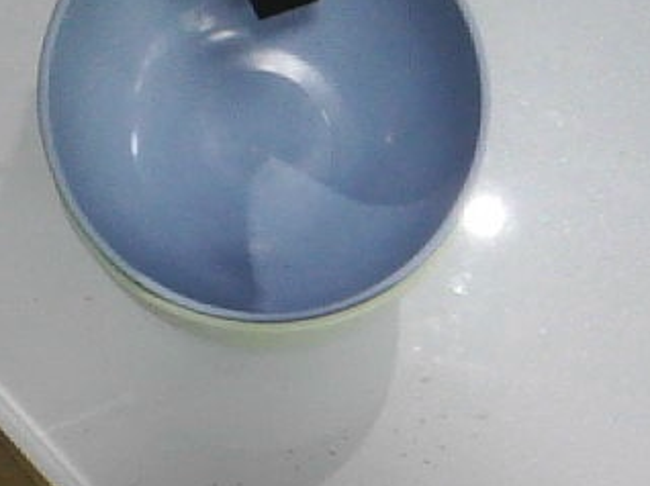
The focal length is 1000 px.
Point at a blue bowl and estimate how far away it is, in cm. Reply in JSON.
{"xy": [258, 168], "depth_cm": 35.8}
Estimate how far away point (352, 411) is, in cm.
35.0
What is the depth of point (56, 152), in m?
0.30
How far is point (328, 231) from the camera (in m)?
0.35
